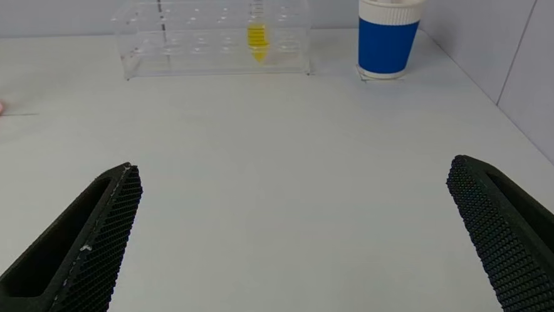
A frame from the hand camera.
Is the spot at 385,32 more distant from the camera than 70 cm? No.
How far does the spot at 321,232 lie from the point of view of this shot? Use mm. Approximately 297 mm.
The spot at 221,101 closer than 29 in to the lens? Yes.
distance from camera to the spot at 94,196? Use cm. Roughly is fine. Approximately 10 cm.
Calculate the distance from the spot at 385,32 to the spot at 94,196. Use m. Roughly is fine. Approximately 0.43 m.
